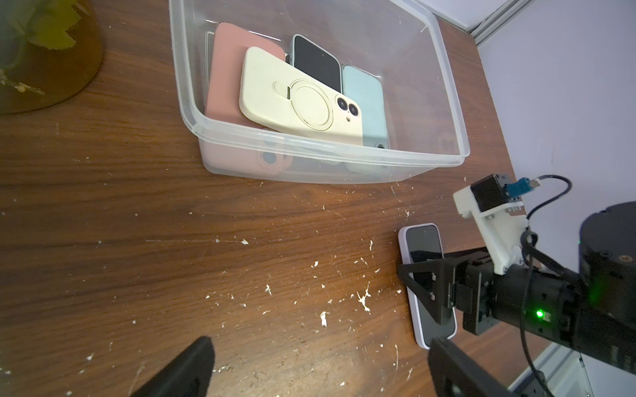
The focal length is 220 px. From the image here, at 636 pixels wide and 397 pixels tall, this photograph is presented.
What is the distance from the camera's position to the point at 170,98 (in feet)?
0.717

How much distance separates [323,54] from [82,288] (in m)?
0.340

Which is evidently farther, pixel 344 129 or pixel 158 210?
pixel 344 129

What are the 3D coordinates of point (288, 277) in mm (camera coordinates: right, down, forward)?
(-31, 65, 236)

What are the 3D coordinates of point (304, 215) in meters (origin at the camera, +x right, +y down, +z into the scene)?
(-0.016, 0.005, 0.260)

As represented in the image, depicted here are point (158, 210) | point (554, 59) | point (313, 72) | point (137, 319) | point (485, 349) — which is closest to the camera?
point (137, 319)

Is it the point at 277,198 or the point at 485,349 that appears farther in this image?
the point at 485,349

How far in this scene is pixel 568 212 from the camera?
493 mm

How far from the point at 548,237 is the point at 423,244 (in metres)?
0.442

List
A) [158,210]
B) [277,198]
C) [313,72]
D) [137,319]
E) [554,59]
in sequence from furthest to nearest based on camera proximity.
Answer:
1. [554,59]
2. [313,72]
3. [277,198]
4. [158,210]
5. [137,319]

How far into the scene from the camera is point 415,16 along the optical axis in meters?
0.294

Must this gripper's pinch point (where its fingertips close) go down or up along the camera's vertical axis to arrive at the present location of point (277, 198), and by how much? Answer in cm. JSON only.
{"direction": "up", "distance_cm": 6.4}

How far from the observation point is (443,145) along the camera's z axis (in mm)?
284

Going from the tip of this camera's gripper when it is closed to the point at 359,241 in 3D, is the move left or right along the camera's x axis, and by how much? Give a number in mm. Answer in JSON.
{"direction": "right", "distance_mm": 54}

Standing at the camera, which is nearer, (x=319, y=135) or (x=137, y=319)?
(x=137, y=319)

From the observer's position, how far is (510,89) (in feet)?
1.906

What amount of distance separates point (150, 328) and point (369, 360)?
0.222 meters

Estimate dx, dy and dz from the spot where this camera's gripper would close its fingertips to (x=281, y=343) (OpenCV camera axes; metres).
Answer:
(-0.036, 0.071, 0.123)

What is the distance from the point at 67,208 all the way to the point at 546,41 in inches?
35.27

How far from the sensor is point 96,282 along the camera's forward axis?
6.59 inches

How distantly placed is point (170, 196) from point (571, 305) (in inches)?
13.72

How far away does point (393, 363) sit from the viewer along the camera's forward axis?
27.1 cm

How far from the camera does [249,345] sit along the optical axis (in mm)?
205

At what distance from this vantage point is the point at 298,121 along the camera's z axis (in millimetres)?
237

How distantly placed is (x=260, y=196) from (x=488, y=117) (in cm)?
62.9

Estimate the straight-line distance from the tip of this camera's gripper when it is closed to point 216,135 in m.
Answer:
0.124

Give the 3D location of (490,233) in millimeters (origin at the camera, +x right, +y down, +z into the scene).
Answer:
(174, 21, 225)
